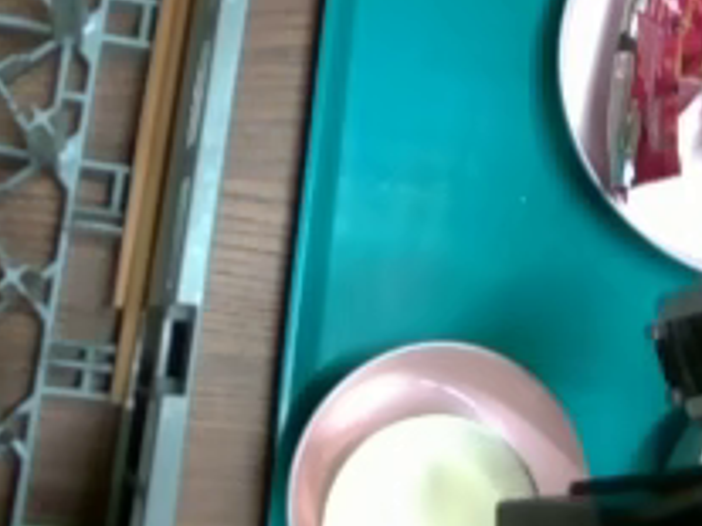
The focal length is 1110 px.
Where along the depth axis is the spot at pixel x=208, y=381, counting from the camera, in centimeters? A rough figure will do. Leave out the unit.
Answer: 46
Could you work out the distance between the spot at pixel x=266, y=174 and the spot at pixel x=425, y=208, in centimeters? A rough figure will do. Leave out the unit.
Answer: 7
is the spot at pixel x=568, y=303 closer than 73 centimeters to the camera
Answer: yes
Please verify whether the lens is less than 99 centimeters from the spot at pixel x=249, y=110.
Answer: yes
